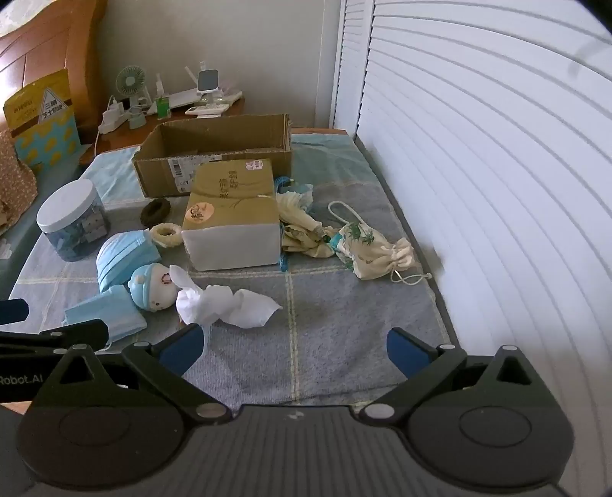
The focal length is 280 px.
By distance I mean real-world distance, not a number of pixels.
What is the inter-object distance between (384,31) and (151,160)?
1.415 ft

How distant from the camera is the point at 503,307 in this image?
0.622 ft

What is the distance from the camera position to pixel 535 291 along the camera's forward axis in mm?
153

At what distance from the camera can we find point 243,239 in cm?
26.9

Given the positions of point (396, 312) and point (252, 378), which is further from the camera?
point (396, 312)

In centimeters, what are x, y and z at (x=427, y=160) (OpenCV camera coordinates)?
(16.0, -12.6, 30.6)

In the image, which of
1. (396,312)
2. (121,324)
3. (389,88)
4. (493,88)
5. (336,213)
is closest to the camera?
(493,88)

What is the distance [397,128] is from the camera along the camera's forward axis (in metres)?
0.375

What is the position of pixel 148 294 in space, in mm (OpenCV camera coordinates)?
(-133, 28, 232)

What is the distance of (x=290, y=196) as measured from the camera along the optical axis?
12.98 inches

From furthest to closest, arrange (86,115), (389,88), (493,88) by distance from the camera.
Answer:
1. (86,115)
2. (389,88)
3. (493,88)

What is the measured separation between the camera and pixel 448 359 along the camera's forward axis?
7.6 centimetres

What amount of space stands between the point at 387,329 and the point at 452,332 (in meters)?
0.078

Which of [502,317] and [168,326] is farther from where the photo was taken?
[168,326]

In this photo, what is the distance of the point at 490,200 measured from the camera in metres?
0.203

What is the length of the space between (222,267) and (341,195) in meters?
0.192

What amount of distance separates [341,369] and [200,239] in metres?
0.175

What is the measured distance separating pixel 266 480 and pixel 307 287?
0.823 ft

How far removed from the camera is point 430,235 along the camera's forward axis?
12.43 inches

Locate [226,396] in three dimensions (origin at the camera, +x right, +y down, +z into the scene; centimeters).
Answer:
(-5.7, 10.8, 20.9)

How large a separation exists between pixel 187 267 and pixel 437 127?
323 millimetres

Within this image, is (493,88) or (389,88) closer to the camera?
(493,88)

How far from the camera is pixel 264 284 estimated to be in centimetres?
28.7
